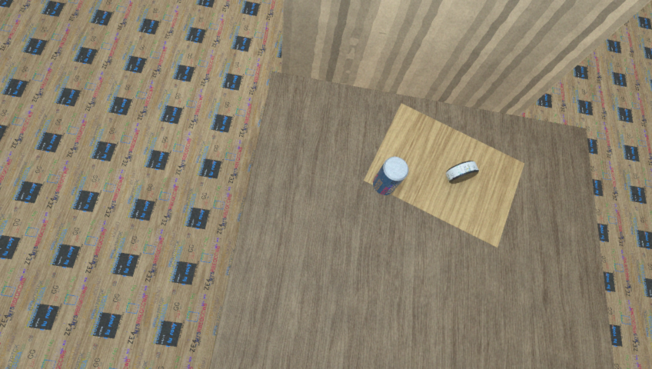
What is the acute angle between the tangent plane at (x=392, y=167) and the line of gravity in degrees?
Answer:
90 deg.
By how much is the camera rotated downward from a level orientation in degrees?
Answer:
69 deg.
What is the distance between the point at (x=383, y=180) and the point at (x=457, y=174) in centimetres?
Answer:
21.4 centimeters.
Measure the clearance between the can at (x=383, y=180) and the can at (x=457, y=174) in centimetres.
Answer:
13.8 centimeters.
